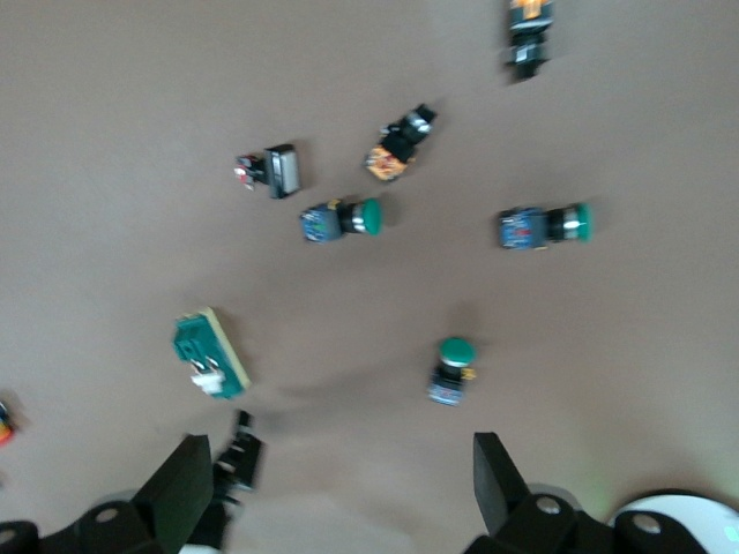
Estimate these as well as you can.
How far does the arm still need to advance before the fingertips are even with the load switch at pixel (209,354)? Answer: 0.380 m
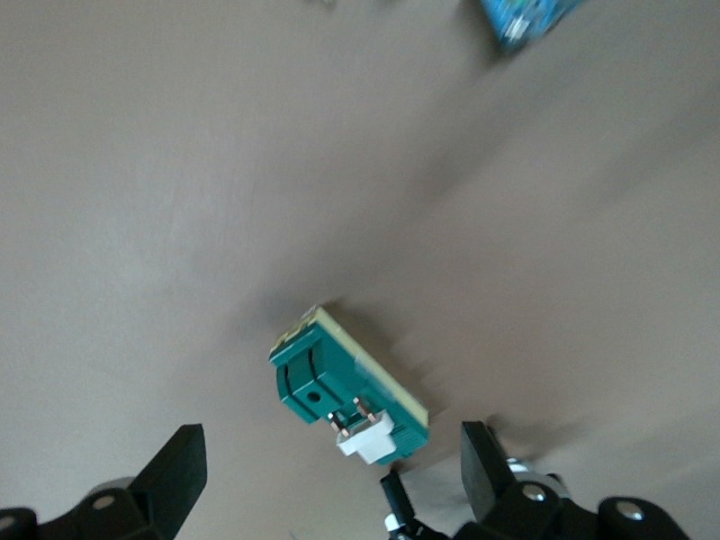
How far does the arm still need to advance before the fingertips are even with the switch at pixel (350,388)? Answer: 0.102 m
